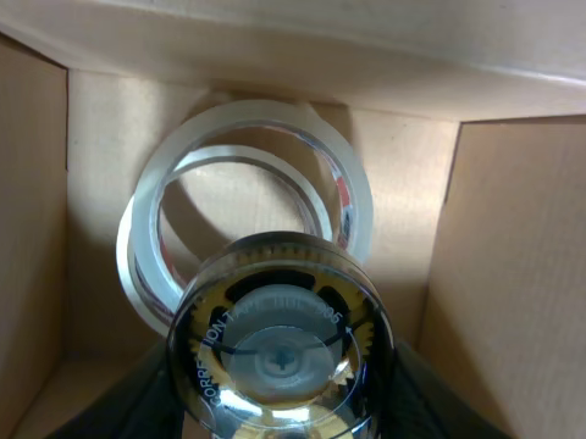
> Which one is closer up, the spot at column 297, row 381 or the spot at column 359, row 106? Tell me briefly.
The spot at column 297, row 381 sits closer.
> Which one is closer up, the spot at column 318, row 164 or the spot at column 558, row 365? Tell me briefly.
The spot at column 558, row 365 sits closer.
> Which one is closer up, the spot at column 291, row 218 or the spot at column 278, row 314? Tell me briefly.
The spot at column 278, row 314 sits closer.
